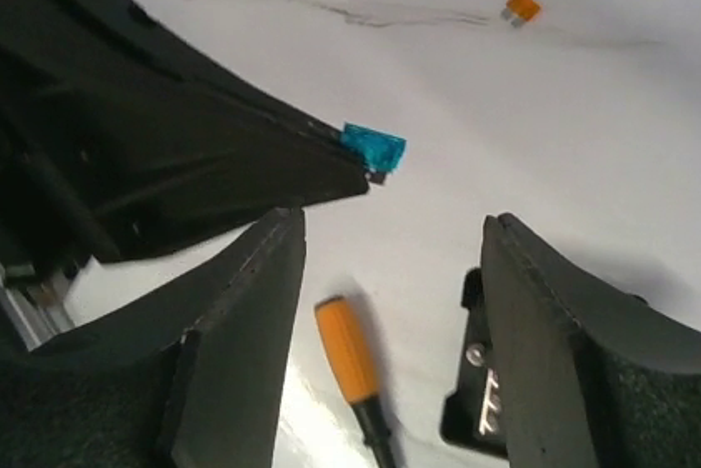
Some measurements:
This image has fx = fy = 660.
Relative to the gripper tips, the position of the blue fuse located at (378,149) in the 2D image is higher.
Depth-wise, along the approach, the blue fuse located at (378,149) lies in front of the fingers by 4.0 cm.
